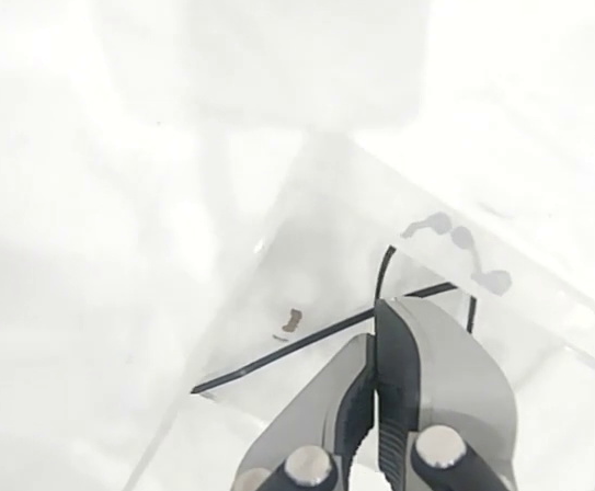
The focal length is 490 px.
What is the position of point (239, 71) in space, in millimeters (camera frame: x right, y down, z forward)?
(-11, -36, 115)

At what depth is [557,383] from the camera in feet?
0.43

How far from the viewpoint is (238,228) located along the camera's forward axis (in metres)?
0.13

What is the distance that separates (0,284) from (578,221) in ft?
0.50

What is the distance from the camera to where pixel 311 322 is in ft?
0.45

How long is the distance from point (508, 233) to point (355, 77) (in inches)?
2.03

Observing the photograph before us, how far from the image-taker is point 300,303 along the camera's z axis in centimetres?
13.4

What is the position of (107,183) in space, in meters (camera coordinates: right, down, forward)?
(-0.044, -0.013, 0.130)

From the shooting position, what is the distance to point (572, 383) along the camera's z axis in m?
0.13

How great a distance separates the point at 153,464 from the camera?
0.547 ft

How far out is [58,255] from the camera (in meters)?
0.14

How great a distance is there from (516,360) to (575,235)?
0.04 m

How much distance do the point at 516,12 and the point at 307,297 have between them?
0.08m

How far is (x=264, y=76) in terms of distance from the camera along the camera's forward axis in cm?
11.5

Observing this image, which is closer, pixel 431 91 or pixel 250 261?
pixel 431 91

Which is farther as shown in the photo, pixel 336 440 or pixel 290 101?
pixel 290 101

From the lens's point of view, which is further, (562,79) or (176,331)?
(176,331)

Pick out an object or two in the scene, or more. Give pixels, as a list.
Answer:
- clear plastic sheet (594, 403)
- thin black zip tie (288, 347)
